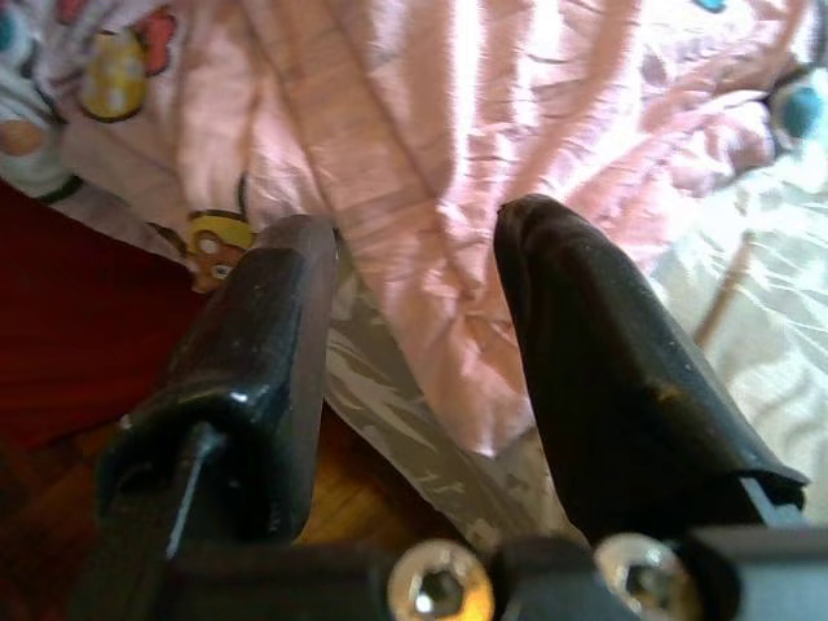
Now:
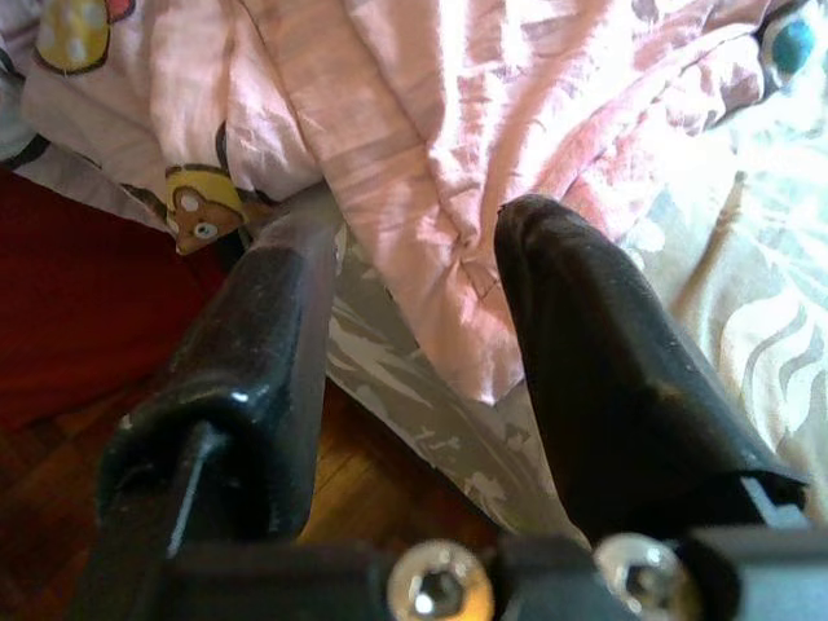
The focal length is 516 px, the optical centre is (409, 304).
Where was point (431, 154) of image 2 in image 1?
[440, 209]
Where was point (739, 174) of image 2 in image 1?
[746, 233]
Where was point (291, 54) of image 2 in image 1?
[311, 110]
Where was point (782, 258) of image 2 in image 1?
[787, 321]
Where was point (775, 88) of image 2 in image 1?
[785, 151]
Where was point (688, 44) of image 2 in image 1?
[697, 108]
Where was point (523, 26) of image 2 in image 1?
[533, 89]
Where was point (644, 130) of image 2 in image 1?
[650, 191]
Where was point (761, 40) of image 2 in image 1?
[770, 106]
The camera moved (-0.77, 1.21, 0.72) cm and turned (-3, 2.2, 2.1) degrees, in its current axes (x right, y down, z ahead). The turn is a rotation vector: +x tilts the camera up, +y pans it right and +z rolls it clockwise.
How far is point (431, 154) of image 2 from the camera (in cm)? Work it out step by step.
In image 1: (440, 209)
Lens distortion: small
Without the rotation = (440, 209) rotated by (3, -2.2, -2.1) degrees = (416, 180)
Parallax in y = 180 − 154 = 26 px
Pixels from centre = 180 − 304 = -124 px
Depth = (focal length × move down − pixels from centre × move ahead) ÷ parallax = (516 × 1.21 − (-124) × 0.72) ÷ 26 = (624.36 − (-89.28)) ÷ 26 = 713.64 ÷ 26 = 27.4 cm
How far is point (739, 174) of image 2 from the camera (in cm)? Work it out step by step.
In image 1: (746, 233)
Lens distortion: small
Without the rotation = (746, 233) rotated by (3, -2.2, -2.1) degrees = (718, 195)
Parallax in x = 718 − 739 = -21 px
Pixels from centre = 718 − 409 = 309 px
Depth = (focal length × move right − pixels from centre × move ahead) ÷ parallax = (516 × (-0.77) − 309 × 0.72) ÷ (-21) = (-397.32 − 222.48) ÷ (-21) = -619.8 ÷ (-21) = 29.5 cm
